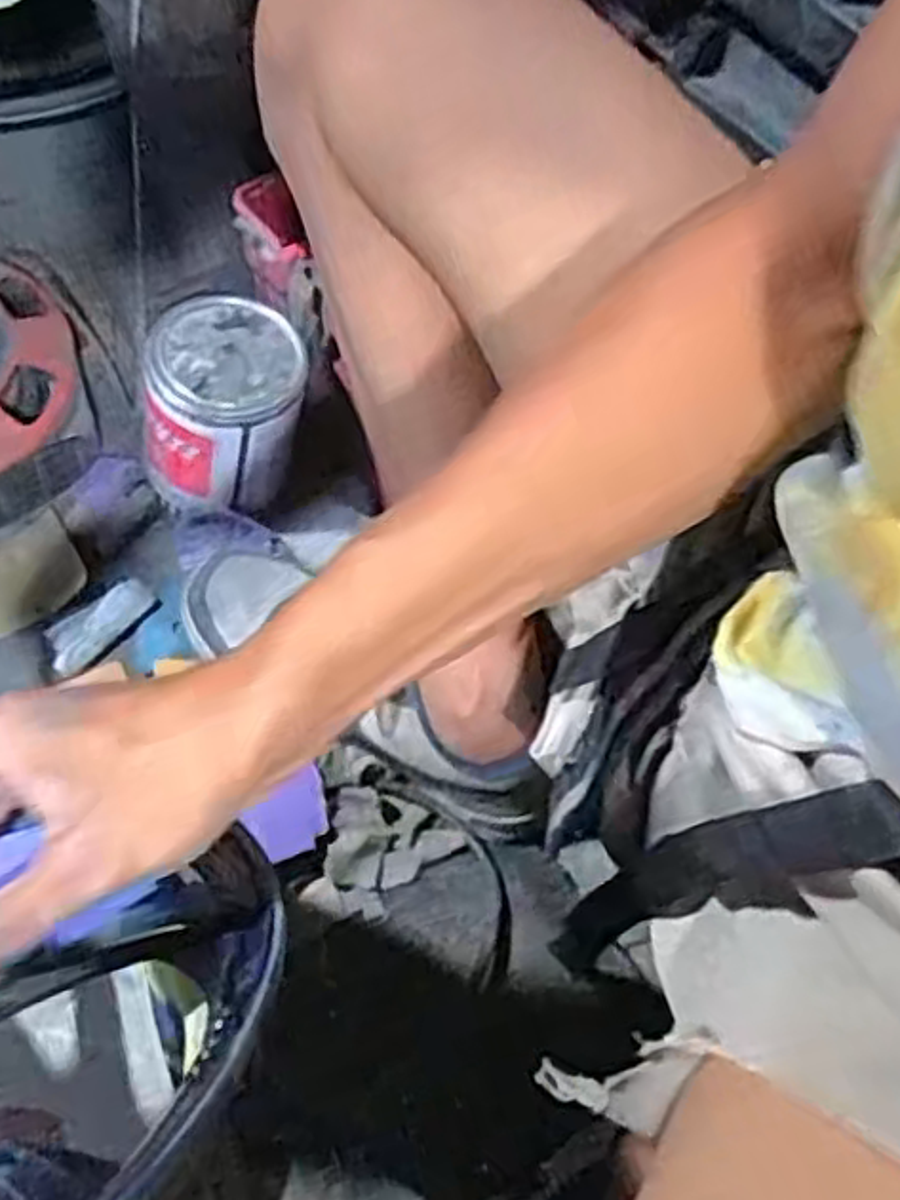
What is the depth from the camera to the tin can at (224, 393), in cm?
73.9
